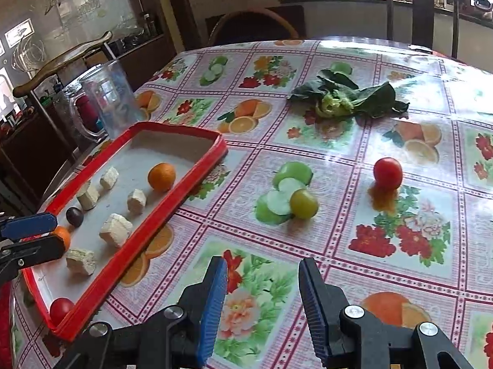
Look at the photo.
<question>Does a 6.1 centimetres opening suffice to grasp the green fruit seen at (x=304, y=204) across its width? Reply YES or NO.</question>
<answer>YES.</answer>
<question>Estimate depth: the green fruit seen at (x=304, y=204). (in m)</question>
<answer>0.223 metres from the camera.</answer>
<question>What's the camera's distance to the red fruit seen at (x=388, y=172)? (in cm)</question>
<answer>Looks like 22.5 centimetres.</answer>
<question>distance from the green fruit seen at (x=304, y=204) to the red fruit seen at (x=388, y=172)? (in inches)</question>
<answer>About 3.5 inches.</answer>
